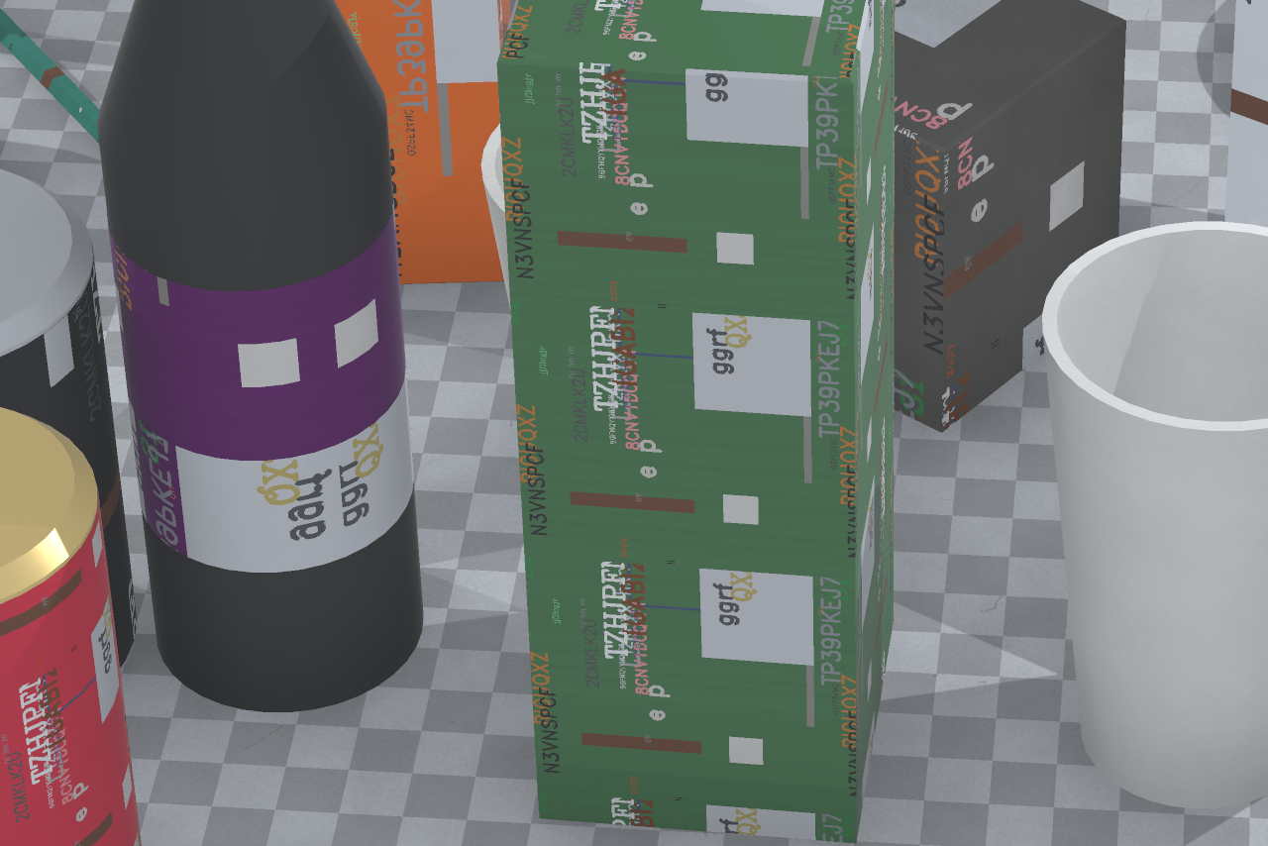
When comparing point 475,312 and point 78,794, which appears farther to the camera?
point 475,312

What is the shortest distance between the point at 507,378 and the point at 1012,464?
0.123 m

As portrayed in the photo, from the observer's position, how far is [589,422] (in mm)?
1005

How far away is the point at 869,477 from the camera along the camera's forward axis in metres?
1.036

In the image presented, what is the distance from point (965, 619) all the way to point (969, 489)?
0.151ft

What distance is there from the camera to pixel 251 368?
1.046 metres

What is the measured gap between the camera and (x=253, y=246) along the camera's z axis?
102.7 cm

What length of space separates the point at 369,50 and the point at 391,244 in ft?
0.453

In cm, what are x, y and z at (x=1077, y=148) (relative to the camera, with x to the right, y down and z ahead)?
(10.3, -6.4, 117.1)

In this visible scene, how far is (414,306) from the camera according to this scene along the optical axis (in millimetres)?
1221

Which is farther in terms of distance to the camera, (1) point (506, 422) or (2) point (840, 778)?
(1) point (506, 422)

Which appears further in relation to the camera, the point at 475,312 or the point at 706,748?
the point at 475,312

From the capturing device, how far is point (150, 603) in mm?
1135

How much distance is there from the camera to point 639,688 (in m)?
1.047

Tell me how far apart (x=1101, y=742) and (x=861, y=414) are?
0.110 meters

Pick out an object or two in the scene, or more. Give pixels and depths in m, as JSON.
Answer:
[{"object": "box", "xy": [703, 403], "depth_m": 0.998}]

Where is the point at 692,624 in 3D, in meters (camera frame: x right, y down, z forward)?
(0.012, 0.041, 1.034)

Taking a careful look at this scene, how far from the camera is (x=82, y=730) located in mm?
987
